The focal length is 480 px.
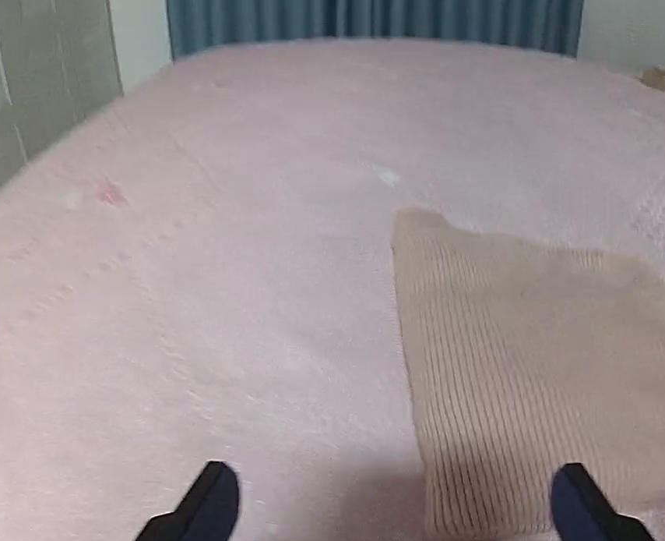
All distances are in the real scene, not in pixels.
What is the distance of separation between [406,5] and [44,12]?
5.060 feet

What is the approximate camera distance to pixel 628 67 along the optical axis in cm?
183.0

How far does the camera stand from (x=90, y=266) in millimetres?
461

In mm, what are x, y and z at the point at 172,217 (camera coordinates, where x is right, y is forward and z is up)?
(-183, 529, 64)

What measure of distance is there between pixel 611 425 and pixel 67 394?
1.282ft

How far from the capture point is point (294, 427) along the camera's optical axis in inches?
11.49

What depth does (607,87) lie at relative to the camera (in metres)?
1.07

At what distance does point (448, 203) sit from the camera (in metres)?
0.52

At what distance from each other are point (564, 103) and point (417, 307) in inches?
30.94

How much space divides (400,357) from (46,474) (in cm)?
26.6

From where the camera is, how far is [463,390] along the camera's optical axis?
29.4 cm

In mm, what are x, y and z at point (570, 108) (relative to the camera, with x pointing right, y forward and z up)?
(470, 863, 348)

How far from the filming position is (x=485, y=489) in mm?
234

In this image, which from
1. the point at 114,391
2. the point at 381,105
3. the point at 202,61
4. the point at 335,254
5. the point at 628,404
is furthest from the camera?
the point at 202,61

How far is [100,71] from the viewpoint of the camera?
205.5 centimetres

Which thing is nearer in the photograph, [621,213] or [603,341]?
[603,341]

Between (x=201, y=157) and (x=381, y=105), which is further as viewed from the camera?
(x=381, y=105)

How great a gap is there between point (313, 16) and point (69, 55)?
1.11 m

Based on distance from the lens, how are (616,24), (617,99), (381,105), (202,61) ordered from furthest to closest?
(616,24)
(202,61)
(617,99)
(381,105)

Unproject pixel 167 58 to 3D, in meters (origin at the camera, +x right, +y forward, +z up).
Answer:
(-0.830, 2.128, 1.057)

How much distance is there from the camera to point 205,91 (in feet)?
3.27

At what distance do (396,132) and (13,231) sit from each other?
22.33 inches
